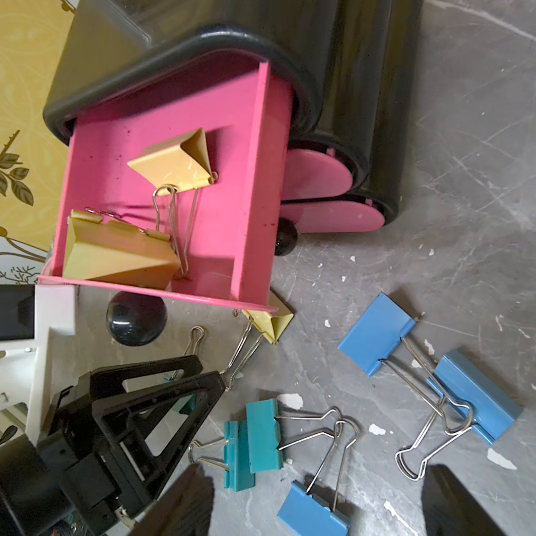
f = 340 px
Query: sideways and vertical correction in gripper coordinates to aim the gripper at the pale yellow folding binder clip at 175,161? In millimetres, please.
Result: 74 mm to the left and 63 mm up
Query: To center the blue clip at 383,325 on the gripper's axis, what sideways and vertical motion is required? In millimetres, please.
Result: 51 mm to the right and 46 mm down
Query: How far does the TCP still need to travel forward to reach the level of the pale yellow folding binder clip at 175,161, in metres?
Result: 0.128 m
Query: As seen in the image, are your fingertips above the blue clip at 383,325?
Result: no
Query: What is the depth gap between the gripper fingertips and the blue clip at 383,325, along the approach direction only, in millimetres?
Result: 149 mm
